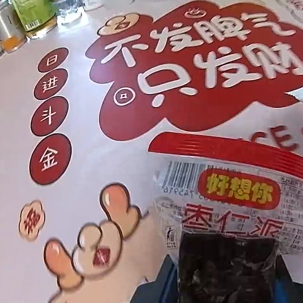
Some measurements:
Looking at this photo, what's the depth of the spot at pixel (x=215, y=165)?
about 10.1 cm
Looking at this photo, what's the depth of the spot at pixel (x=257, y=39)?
about 32.4 cm
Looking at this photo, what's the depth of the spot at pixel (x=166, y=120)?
about 26.3 cm
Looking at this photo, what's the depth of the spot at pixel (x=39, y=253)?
about 21.3 cm
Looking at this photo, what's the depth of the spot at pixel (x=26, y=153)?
about 28.3 cm
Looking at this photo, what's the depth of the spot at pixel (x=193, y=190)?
about 10.1 cm
